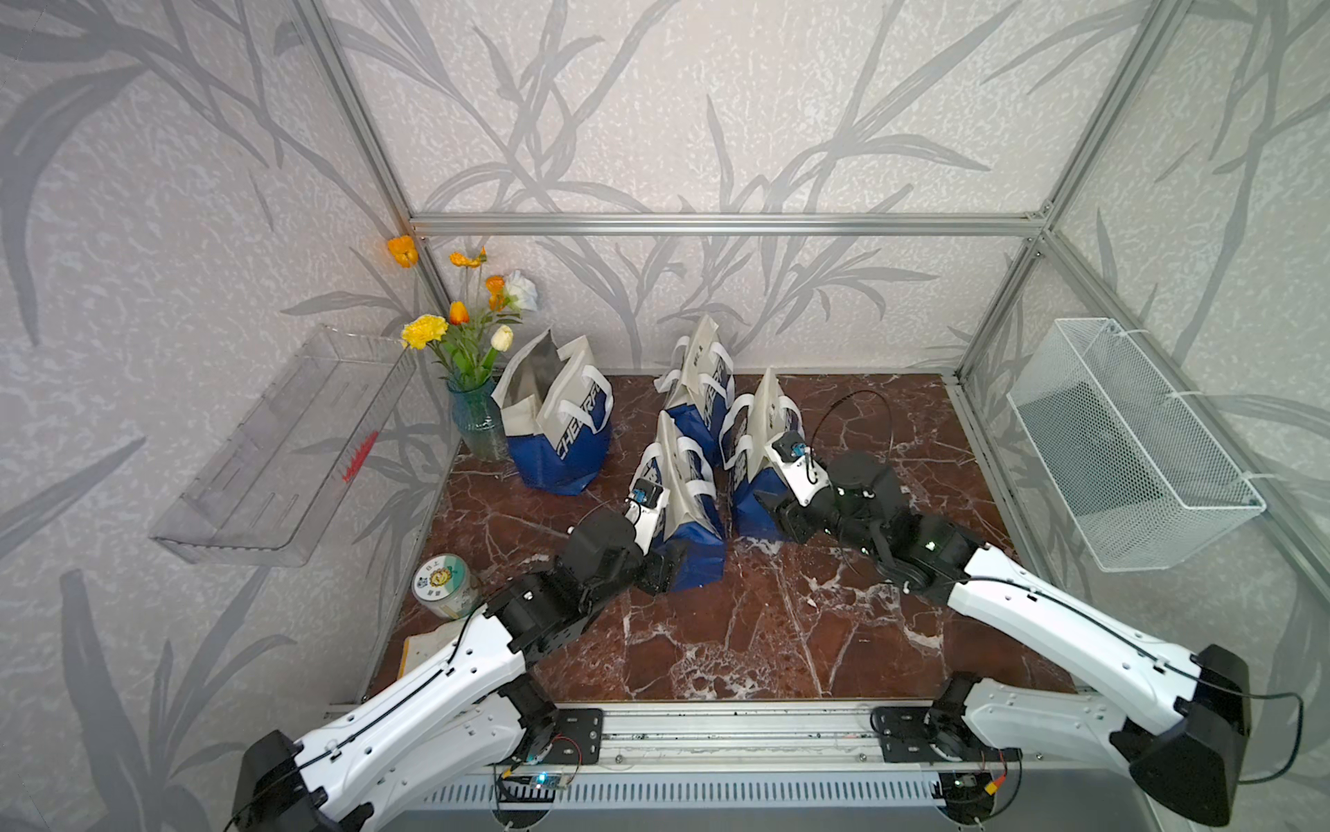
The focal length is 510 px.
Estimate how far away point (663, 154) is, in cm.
89.0
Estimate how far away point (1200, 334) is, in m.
0.696
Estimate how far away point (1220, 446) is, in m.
0.633
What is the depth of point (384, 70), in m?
0.782
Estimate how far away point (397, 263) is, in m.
0.943
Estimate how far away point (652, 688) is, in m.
0.798
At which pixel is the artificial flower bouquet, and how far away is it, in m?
(466, 344), 0.932 m
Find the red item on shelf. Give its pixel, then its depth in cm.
(359, 458), 68.4 cm
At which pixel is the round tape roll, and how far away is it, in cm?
(444, 584), 81.5 cm
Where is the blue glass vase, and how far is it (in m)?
(477, 415), 0.989 m
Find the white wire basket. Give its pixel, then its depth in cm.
(1162, 500), 60.9 cm
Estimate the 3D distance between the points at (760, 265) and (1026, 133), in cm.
49.9
